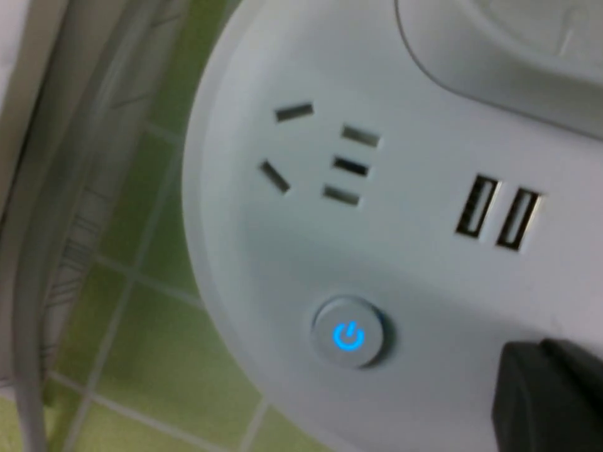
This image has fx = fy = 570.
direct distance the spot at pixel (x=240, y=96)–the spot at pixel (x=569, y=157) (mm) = 66
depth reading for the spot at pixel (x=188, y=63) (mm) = 144
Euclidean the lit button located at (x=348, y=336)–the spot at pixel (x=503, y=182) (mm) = 45
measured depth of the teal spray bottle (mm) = no teal spray bottle in view
